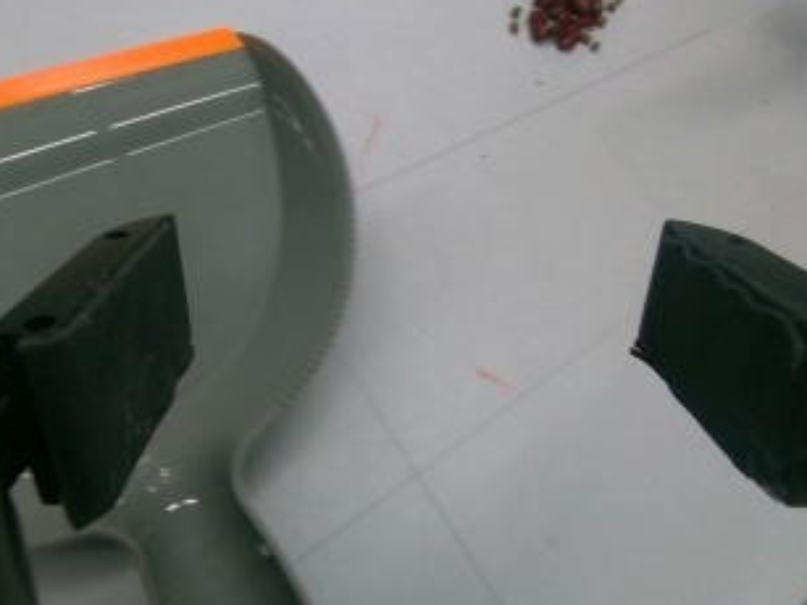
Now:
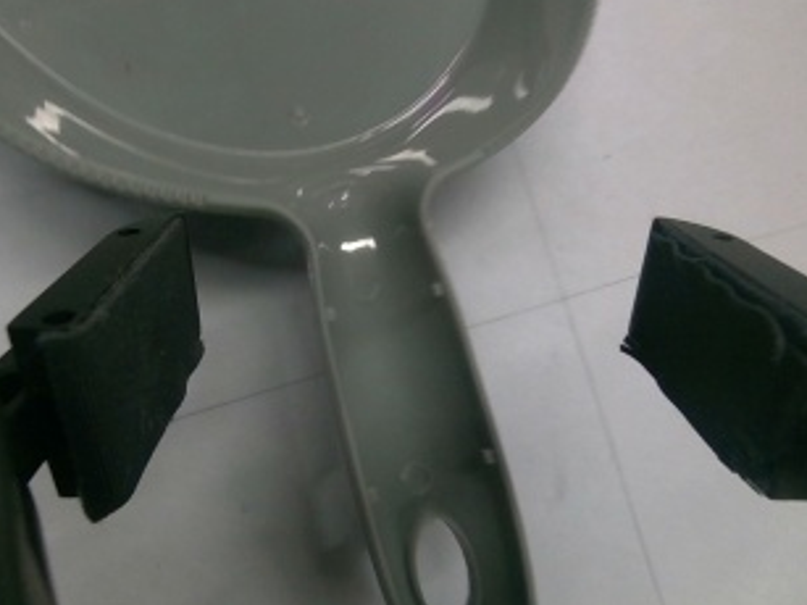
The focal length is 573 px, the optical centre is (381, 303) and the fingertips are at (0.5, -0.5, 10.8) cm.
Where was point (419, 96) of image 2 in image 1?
[233, 347]
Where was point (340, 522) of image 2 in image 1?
out of view
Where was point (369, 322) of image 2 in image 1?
[219, 592]
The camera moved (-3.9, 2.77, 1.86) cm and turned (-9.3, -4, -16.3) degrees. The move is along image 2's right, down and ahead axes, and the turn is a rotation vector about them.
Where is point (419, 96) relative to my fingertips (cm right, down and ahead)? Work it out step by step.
In image 1: (233, 347)
Lens distortion: small
With the camera's turn undone = (233, 347) rotated by (9.3, 4, 16.3) degrees = (281, 218)
Shift in x = 281 − 419 = -138 px
Pixels from centre = 281 − 381 = -100 px
Depth = (focal length × move right − pixels from centre × move ahead) ÷ shift = (573 × (-3.9) − (-100) × 1.86) ÷ (-138) = (-2234.7 − (-186)) ÷ (-138) = -2048.7 ÷ (-138) = 14.8 cm
Right of the camera = (x − centre x) × depth ÷ focal length = (419 − 381) × 14.8 ÷ 573 = 1.0 cm
Down from the camera = (y − centre y) × depth ÷ focal length = (96 − 303) × 14.8 ÷ 573 = -5.3 cm
Offset = (right, down, depth) − fingertips = (1.0, -5.3, 14.8) − (0.5, -0.5, 10.8) = (0.5, -4.8, 4.0) cm
Between the fingers? no
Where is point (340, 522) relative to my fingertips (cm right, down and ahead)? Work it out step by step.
In image 1: out of view, so can't triangulate
Depth ≈ 13.5 cm
Right of the camera = (x − centre x) × depth ÷ focal length = (340 − 381) × 13.5 ÷ 573 = -1.0 cm
Down from the camera = (y − centre y) × depth ÷ focal length = (522 − 303) × 13.5 ÷ 573 = 5.2 cm
Offset = (right, down, depth) − fingertips = (-1.0, 5.2, 13.5) − (0.5, -0.5, 10.8) = (-1.5, 5.7, 2.7) cm
Between the fingers? no
